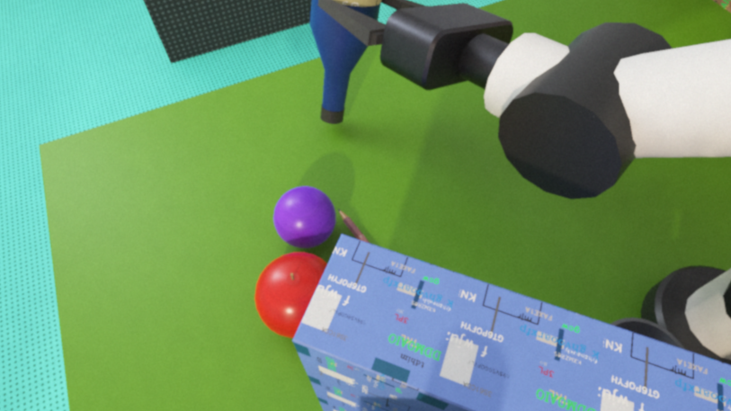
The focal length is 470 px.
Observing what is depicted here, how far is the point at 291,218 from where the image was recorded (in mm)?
470

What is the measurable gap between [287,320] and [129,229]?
0.245 metres

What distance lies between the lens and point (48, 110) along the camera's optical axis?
1.654 metres

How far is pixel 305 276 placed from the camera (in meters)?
0.421

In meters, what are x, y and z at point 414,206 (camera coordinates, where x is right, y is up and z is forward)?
(0.057, -0.001, 0.550)

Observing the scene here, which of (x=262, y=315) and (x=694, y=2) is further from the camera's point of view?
(x=694, y=2)

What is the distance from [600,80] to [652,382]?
0.195 metres

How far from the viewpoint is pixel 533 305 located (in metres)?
0.217

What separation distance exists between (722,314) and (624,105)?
0.740ft

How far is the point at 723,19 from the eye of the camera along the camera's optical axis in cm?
73.5

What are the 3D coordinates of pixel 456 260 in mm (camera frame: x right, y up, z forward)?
(99, -60, 512)

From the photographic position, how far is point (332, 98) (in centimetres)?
57.1

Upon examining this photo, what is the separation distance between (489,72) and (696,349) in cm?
31.3

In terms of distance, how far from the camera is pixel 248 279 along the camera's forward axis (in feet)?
1.638

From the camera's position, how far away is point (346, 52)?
0.521 m

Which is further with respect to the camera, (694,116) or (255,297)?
(255,297)

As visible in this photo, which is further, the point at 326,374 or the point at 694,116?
the point at 694,116
